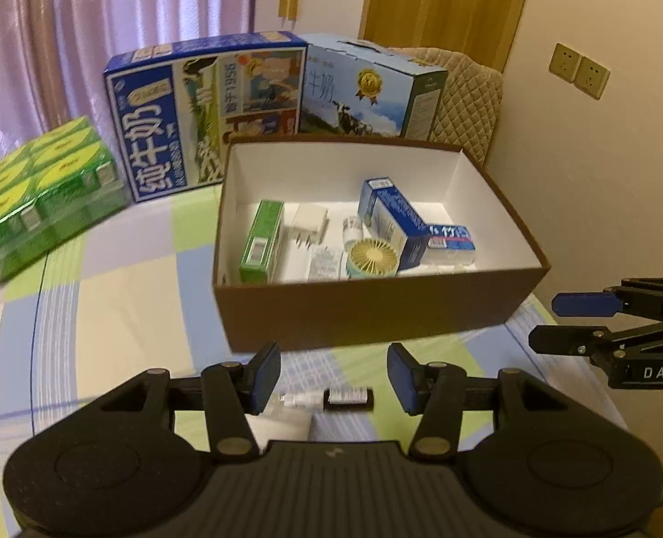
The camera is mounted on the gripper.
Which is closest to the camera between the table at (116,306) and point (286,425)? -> It's point (286,425).
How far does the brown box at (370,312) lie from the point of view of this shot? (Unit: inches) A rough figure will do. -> The camera is 12 in from the brown box at (370,312).
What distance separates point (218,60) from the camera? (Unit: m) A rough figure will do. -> Around 0.36 m.
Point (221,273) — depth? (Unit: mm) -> 281 mm or so.
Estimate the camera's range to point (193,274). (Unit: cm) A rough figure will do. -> Depth: 40 cm.
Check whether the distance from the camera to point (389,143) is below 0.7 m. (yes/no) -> yes
